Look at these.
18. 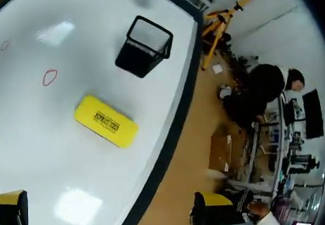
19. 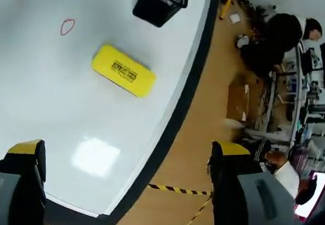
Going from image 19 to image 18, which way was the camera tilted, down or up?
up
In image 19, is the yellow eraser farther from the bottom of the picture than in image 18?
yes
